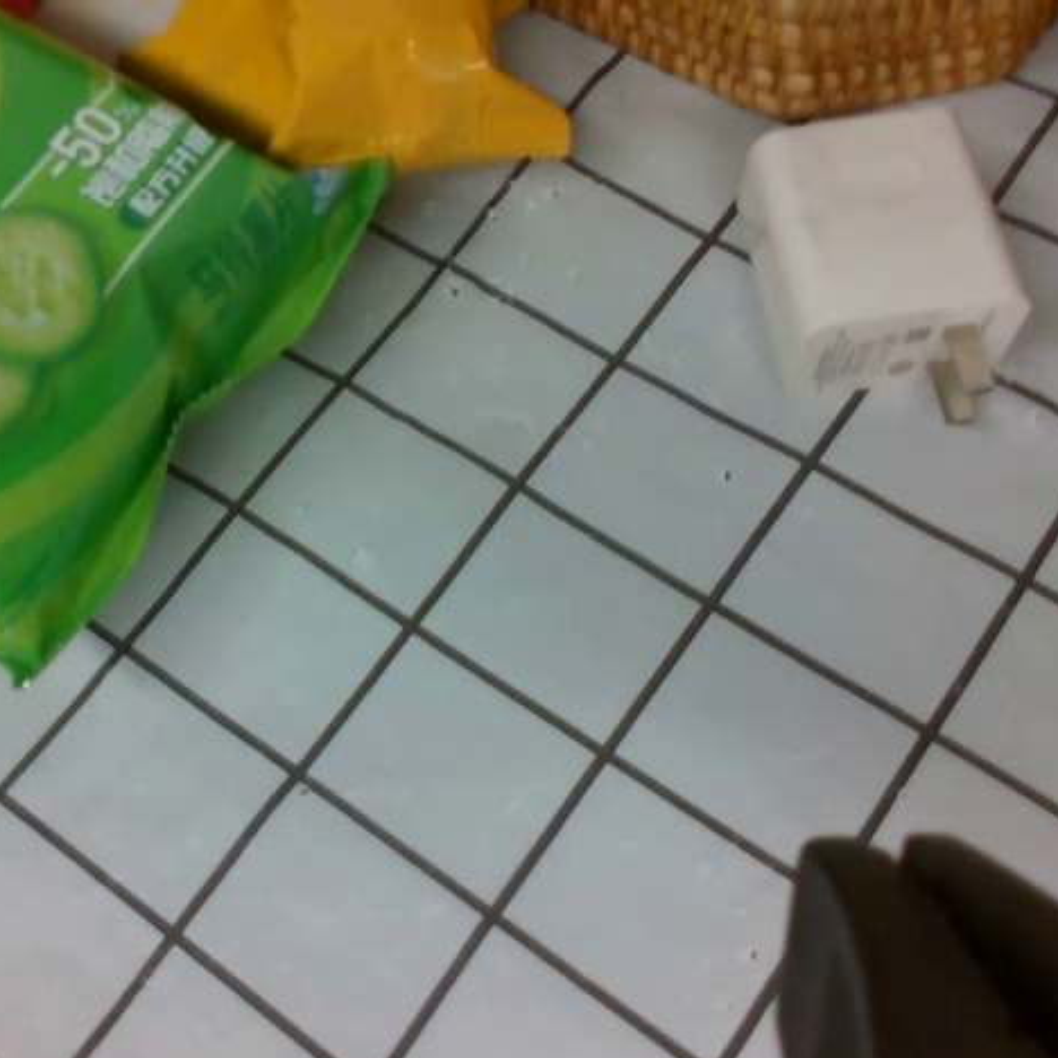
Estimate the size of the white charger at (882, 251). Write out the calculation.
True size ≈ 5.9 cm
Opposite edges: (849, 117), (914, 378)
Size in the image = √((914 − 849)² + (378 − 117)²) = 269 px
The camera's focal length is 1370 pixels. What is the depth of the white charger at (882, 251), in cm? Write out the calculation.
Depth = focal length × true size / size in the image = 1370 × 5.9 / 269 = 30.0 cm
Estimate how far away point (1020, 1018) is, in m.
0.087
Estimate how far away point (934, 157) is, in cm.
29.7
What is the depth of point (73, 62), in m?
0.300
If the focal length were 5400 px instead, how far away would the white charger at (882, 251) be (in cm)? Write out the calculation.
Depth = focal length × true size / size in the image = 5400 × 5.9 / 269 = 118.4 cm
